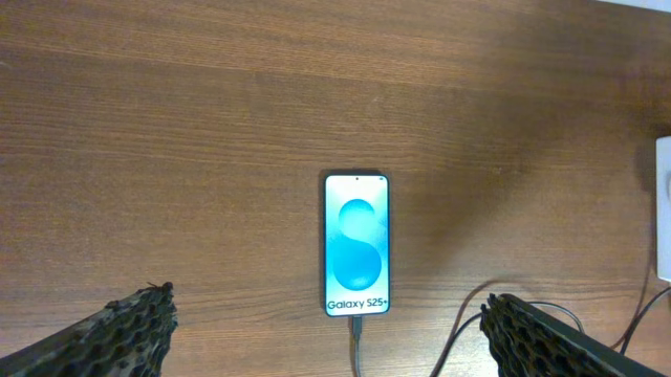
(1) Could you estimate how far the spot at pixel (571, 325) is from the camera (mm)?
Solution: 453 millimetres
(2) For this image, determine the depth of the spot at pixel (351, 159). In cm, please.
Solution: 39.9 centimetres
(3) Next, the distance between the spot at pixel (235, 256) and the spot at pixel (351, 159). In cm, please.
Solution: 16.9 centimetres
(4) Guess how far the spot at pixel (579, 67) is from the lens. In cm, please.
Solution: 47.7 centimetres
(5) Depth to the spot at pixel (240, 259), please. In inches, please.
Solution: 14.4 inches
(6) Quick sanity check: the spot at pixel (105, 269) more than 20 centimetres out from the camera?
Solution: yes
